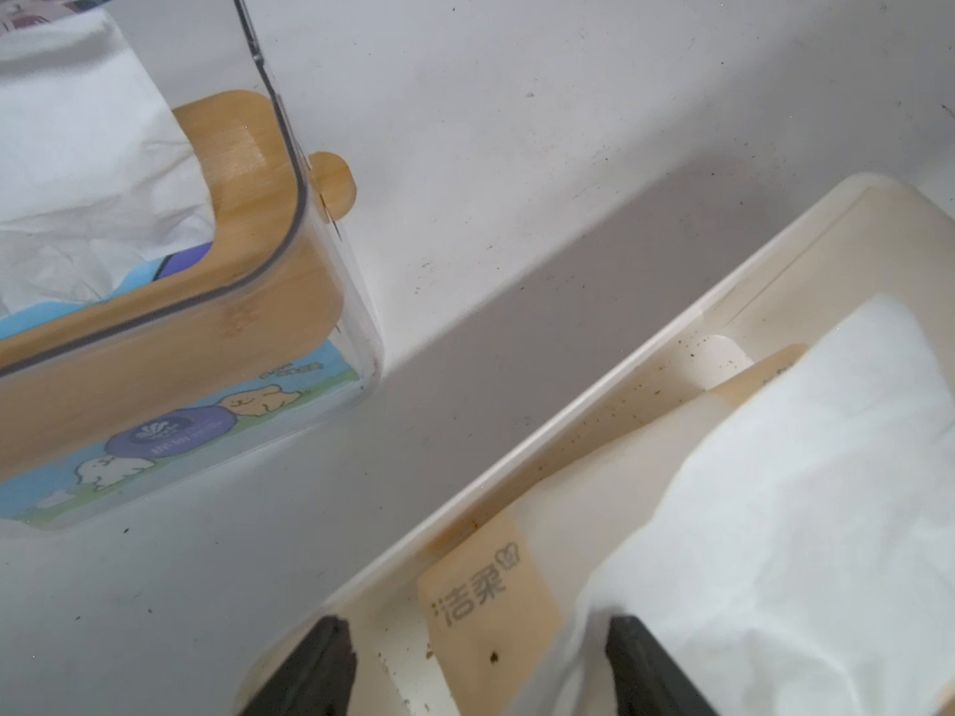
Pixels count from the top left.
- I need to center on the tissue paper located at (28, 174). Shift left or right? Reply in plain English.
- Hmm, left.
- How far are the pincers' tips from the tissue box located at (32, 431)? Reply in plain English.
- 14.5 cm away.
- how far do the fingers have to go forward to get to the tissue paper located at (28, 174)
Reply in plain English.
- Around 6.7 cm to go.
- Per the end effector's camera, does it need to go up or down to point at the tissue paper located at (28, 174)? Reply in plain English.
- Up, in the image.
